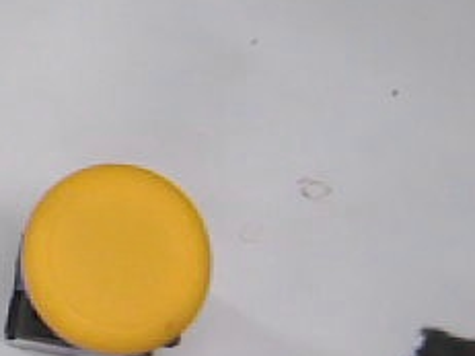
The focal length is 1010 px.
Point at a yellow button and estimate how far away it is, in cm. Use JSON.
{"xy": [118, 247], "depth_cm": 20.2}
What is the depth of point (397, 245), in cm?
29.0
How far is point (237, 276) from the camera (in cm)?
28.1
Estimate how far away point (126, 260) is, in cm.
20.1
